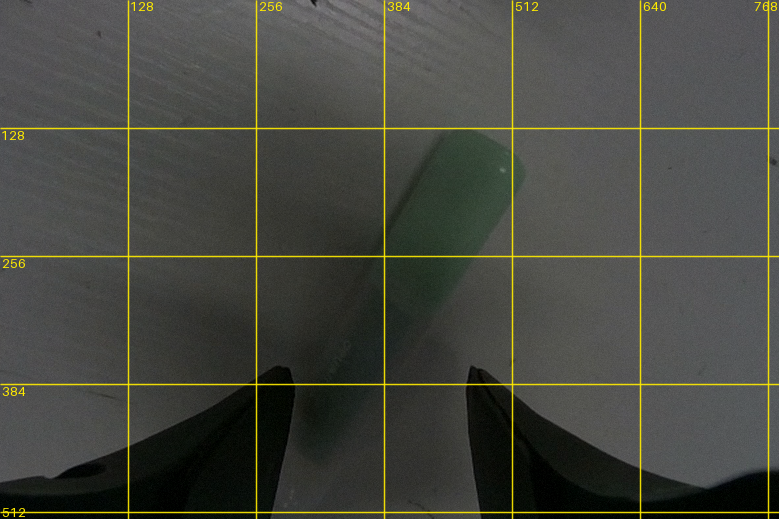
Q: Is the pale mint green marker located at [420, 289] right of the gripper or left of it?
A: right
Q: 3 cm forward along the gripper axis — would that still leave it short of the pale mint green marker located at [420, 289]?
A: No
